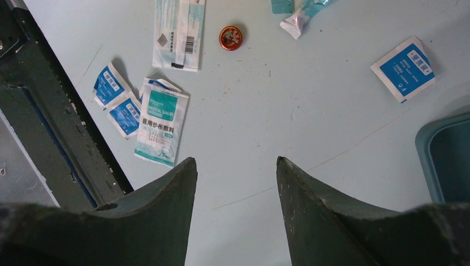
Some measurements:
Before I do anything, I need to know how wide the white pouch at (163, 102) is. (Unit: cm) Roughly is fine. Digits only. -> 6
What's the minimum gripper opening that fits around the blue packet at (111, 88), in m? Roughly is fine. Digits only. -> 0.04
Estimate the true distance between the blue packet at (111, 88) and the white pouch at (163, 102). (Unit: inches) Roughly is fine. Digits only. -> 3
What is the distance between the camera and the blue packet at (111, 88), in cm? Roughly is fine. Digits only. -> 30
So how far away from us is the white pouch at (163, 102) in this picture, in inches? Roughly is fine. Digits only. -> 12
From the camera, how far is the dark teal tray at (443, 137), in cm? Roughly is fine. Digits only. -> 24
